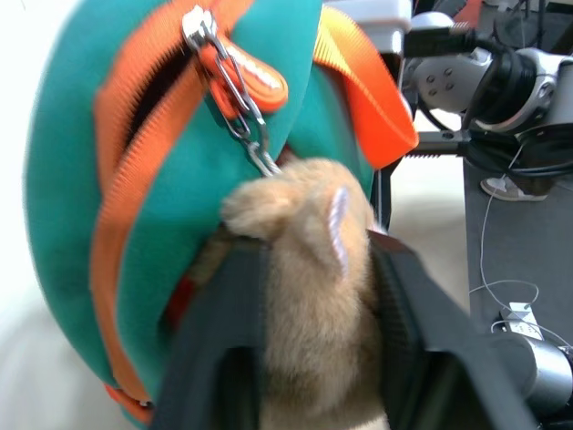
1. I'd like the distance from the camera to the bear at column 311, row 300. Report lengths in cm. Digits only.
7.1
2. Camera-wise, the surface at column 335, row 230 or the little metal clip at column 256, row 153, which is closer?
surface at column 335, row 230
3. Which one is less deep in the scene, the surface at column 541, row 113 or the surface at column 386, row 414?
surface at column 386, row 414
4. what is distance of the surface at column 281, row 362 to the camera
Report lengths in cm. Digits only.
7.1
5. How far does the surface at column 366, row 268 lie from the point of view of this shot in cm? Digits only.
7.6
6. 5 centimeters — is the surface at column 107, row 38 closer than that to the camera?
No
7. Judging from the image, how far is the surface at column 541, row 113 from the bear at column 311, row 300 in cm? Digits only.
28.1
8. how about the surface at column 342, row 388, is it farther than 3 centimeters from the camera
Yes
